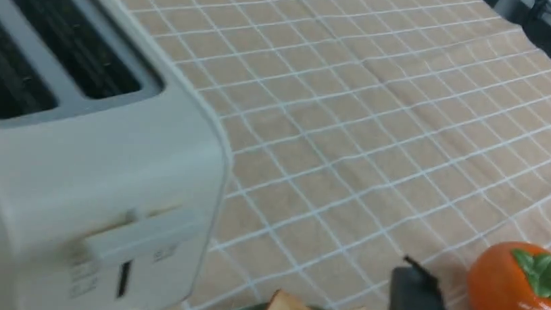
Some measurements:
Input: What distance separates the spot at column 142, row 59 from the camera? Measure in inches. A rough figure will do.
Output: 12 in.
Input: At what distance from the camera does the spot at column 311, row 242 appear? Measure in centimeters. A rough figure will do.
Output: 49 cm.
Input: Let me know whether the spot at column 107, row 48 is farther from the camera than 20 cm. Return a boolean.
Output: True
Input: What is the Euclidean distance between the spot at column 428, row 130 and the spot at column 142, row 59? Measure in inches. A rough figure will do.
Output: 16 in.
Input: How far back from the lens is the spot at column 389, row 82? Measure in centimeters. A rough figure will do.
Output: 69 cm.
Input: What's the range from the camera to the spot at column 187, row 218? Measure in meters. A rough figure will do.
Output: 0.29 m.
